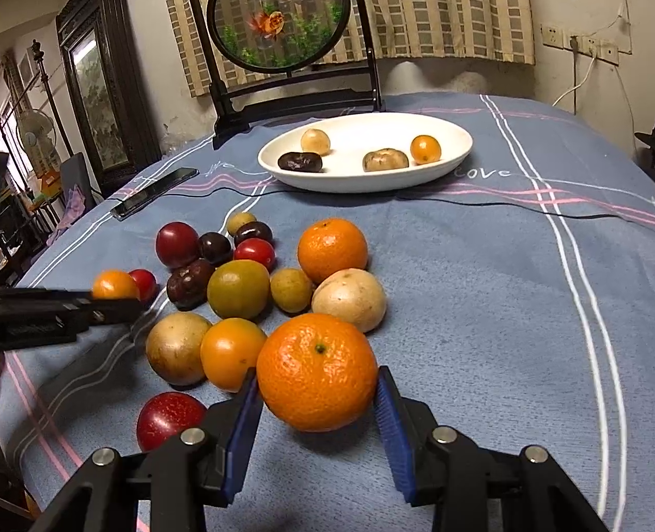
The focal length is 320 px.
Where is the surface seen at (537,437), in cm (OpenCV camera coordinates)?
(9.5, 7.3, 10.2)

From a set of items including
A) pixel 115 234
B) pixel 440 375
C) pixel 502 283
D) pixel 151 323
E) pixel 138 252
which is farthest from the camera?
pixel 115 234

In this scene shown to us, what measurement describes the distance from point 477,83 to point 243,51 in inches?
34.08

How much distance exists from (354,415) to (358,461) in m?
0.04

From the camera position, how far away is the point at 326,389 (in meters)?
0.10

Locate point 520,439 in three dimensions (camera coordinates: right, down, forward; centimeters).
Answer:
(8.6, 7.4, 10.5)

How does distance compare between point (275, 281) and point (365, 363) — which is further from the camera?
point (275, 281)

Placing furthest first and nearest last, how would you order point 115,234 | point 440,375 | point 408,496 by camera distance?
1. point 115,234
2. point 440,375
3. point 408,496

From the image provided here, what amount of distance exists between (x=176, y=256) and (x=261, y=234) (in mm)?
78

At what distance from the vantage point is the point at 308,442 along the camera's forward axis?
12.7 centimetres

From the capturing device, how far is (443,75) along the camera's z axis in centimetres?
98.5

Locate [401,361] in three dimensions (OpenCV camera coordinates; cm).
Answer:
(3.8, 4.8, 15.4)

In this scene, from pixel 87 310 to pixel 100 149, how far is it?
1982 millimetres

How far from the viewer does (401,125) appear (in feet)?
1.39

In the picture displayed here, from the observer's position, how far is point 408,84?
105.7cm

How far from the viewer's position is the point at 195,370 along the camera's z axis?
155 mm

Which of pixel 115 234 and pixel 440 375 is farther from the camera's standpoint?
pixel 115 234

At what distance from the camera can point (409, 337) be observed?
0.537 ft

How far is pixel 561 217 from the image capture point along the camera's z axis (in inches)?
8.52

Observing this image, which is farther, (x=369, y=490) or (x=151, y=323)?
(x=151, y=323)

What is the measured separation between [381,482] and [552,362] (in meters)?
0.11

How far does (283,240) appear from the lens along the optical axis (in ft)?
0.87

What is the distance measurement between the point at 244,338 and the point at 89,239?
1.370 ft
